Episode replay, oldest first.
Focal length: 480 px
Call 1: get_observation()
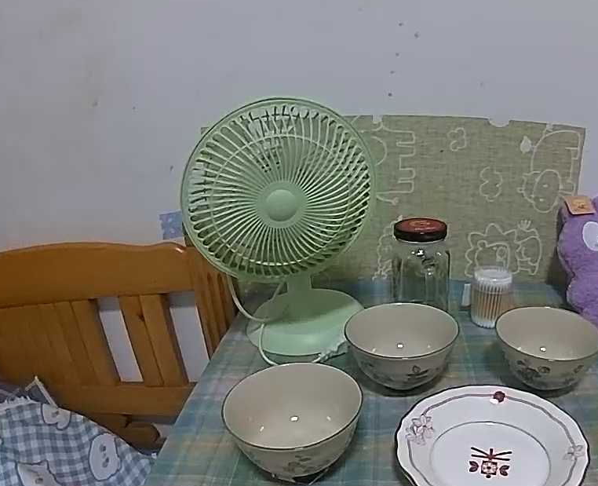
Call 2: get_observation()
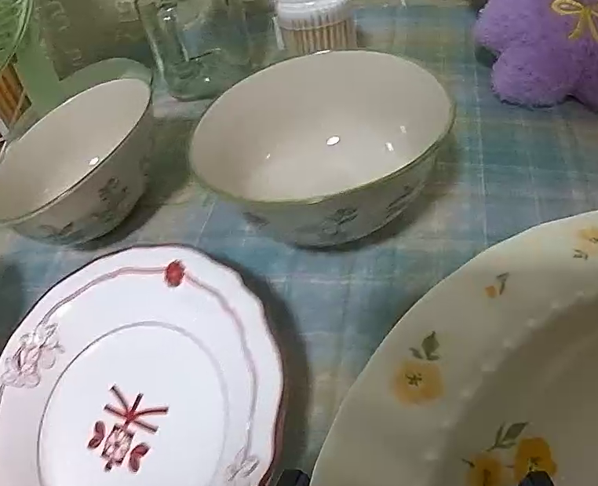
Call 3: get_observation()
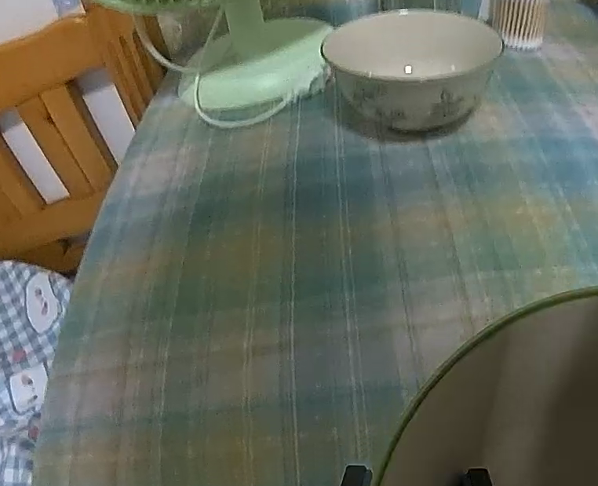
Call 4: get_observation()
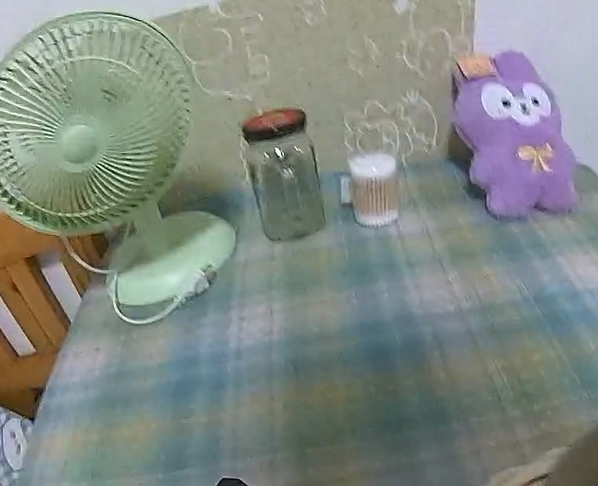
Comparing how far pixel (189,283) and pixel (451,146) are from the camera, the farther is pixel (451,146).
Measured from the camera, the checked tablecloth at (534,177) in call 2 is 26.2 centimeters away.
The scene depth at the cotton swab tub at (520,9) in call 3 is 39.8 centimeters.
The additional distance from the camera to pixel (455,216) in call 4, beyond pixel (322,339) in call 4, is 13.0 centimeters.
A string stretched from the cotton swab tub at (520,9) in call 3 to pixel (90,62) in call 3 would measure 49.3 centimeters.
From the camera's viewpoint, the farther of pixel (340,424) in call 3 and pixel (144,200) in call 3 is pixel (144,200) in call 3.
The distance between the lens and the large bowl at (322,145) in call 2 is 26.5 centimeters.
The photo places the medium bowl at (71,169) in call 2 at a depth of 31.9 centimeters.
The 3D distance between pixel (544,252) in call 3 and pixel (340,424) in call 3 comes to 15.3 centimeters.
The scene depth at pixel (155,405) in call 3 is 24.3 centimeters.
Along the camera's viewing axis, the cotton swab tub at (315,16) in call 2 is 31.9 centimeters out.
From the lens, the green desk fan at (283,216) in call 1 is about 51.1 centimeters away.
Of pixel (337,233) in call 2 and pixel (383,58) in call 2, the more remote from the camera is pixel (383,58) in call 2.
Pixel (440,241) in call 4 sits 51.2 centimeters from the camera.
